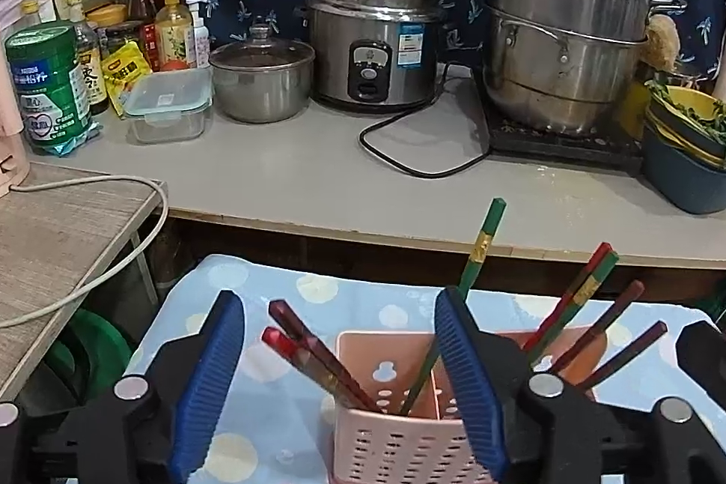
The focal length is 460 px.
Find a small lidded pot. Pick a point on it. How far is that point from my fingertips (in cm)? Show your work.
Where the fingertips would meet: at (336, 296), depth ≈ 13.1 cm
Small lidded pot: at (262, 73), depth ≈ 74.1 cm
Ahead = object depth - fingertip depth = 74.1 - 13.1 = 61.0 cm
Right of the fingertips ≈ -12.4 cm
Down from the fingertips ≈ -20.4 cm
Distance = √(ahead² + right² + down²) = √(61.0² + (-12.4)² + (-20.4)²) = 65.5 cm
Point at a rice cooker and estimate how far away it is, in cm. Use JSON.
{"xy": [378, 32], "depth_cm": 73.1}
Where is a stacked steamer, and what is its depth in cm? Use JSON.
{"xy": [569, 28], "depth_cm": 58.2}
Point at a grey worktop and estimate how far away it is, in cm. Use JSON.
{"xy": [412, 186], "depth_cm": 63.1}
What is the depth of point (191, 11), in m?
0.933
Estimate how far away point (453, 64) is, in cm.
106.8
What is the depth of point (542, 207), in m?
0.595
